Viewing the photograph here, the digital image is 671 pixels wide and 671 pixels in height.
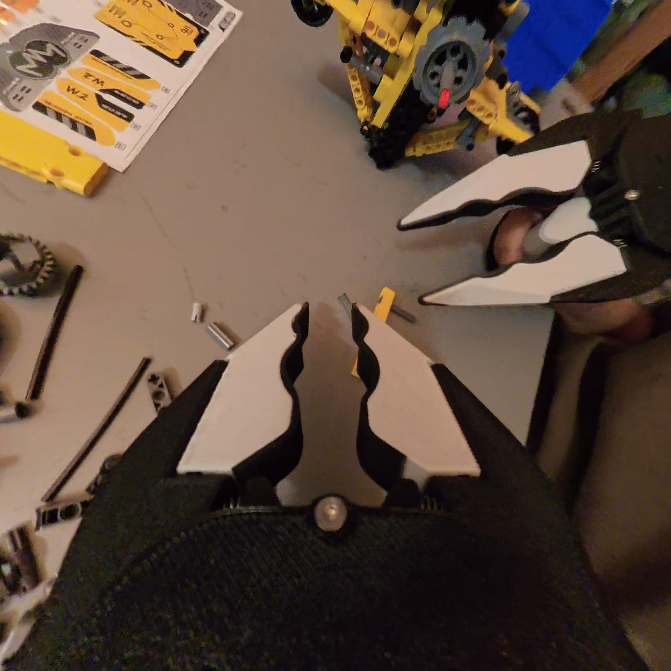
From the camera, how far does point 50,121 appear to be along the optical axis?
154 mm

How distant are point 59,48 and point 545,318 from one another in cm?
41.6

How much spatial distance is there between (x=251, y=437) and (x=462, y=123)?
291mm

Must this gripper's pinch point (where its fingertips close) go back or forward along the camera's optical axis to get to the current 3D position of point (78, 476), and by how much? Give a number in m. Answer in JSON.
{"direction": "back", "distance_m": 0.032}

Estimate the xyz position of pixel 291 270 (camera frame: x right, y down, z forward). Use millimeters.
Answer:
(-29, -43, 187)

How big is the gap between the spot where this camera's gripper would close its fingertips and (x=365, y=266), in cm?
7.2

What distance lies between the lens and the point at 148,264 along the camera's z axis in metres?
0.154

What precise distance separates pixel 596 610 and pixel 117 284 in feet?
0.647

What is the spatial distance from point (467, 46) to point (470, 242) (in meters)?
0.145

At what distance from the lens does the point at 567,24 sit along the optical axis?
1.026ft

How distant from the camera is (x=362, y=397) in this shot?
0.592ft

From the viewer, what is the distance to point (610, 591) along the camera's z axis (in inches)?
5.91

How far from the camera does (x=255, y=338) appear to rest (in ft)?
0.354

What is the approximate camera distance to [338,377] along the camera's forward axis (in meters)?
0.179

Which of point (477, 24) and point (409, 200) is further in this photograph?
point (409, 200)

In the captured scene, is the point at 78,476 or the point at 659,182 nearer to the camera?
the point at 78,476

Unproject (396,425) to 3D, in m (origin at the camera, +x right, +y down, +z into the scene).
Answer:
(0.016, 0.023, 0.073)

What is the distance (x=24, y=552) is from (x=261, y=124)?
10.56 inches

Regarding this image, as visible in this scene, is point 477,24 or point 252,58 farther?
point 252,58

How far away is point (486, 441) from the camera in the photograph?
70 millimetres

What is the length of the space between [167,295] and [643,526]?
0.289 meters

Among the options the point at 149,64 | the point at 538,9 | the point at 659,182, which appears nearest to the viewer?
the point at 659,182

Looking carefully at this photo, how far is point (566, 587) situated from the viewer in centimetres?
4.6

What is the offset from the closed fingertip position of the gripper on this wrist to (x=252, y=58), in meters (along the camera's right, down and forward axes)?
(-0.066, -0.205, 0.071)

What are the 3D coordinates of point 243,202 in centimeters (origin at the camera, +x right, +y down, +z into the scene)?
(-6.1, -8.8, 18.6)

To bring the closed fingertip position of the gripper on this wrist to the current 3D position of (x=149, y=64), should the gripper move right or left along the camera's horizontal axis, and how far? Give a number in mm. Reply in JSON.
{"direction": "left", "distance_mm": 124}

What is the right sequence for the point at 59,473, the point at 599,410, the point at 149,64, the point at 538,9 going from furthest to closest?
the point at 538,9, the point at 599,410, the point at 149,64, the point at 59,473
